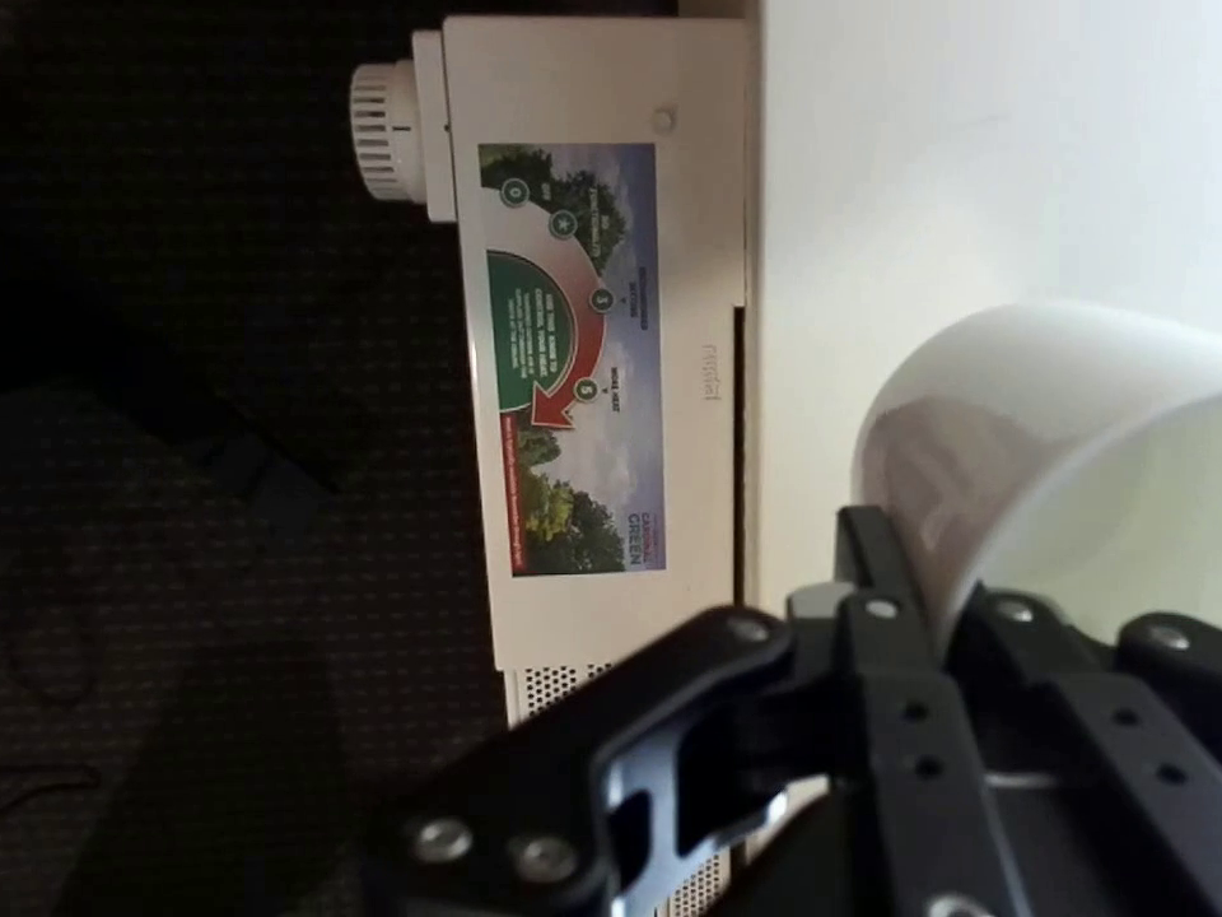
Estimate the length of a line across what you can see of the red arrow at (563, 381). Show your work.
Physical size ≈ 5.9 cm
Endpoints: (546, 426), (591, 308)
Size in pixels = √((591 − 546)² + (426 − 308)²) = 126 px
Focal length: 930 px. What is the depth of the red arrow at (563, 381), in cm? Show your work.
Depth = focal length × physical size / size in pixels = 930 × 5.9 / 126 = 43.5 cm
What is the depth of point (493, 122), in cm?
39.9
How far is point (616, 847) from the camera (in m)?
0.097
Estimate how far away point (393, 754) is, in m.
1.191
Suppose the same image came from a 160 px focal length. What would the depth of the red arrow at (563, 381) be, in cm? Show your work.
Depth = focal length × physical size / size in pixels = 160 × 5.9 / 126 = 7.5 cm
